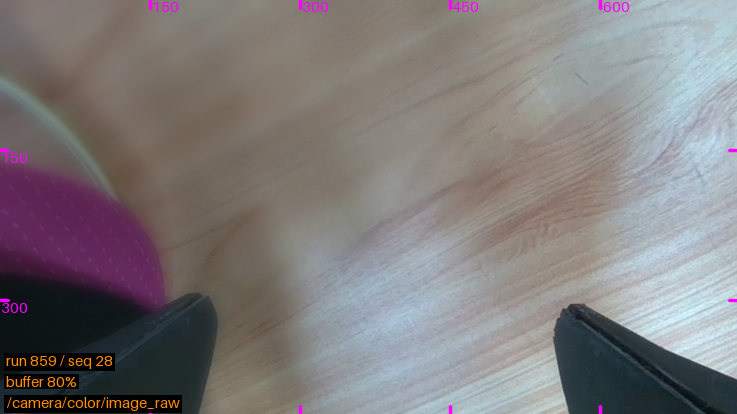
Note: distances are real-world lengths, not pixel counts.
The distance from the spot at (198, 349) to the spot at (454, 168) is 0.08 m.
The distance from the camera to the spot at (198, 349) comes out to 0.14 m.
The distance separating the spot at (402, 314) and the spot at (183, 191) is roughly 0.08 m.
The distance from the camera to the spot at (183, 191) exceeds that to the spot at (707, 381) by 0.10 m.
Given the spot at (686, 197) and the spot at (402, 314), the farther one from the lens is the spot at (402, 314).
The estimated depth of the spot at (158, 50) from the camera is 0.18 m.
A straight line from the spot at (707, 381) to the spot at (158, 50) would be 0.16 m long.
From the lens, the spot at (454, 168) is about 0.17 m away.
